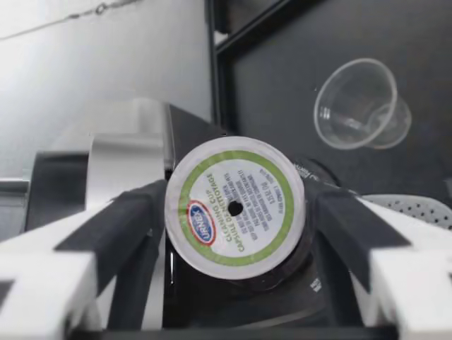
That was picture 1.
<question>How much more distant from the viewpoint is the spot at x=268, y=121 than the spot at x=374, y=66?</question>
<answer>20.9 centimeters</answer>
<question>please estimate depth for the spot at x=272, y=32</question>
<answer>72.6 centimeters</answer>
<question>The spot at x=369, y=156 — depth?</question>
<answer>54.1 centimeters</answer>
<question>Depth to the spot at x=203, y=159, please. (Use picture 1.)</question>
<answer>13.2 centimeters</answer>
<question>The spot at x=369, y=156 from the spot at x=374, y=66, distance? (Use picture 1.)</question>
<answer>11.2 centimeters</answer>
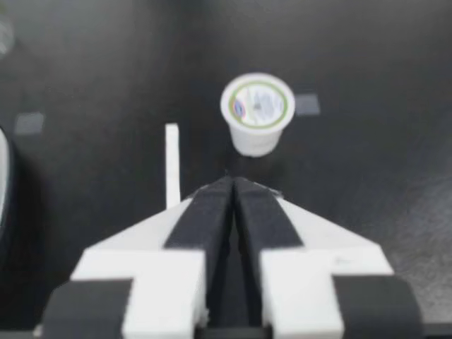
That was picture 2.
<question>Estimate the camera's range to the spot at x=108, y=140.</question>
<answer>30.3 centimeters</answer>
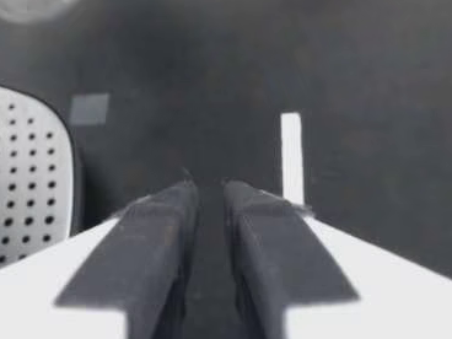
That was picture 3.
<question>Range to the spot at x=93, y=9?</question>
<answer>47.4 centimeters</answer>
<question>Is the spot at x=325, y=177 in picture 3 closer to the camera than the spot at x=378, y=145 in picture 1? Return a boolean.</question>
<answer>true</answer>
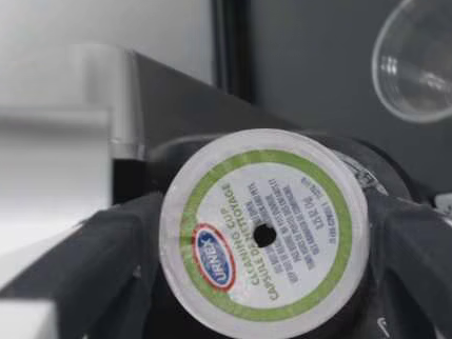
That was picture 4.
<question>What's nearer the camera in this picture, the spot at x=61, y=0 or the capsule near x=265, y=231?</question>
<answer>the capsule near x=265, y=231</answer>
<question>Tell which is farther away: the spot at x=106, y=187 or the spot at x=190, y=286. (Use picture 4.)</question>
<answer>the spot at x=106, y=187</answer>
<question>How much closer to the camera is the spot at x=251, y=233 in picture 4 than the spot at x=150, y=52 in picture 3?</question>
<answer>31.9 centimeters</answer>
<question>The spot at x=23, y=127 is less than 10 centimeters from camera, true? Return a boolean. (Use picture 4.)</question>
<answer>false</answer>
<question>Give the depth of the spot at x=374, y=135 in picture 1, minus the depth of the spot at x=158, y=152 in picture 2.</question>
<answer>15.0 centimeters</answer>
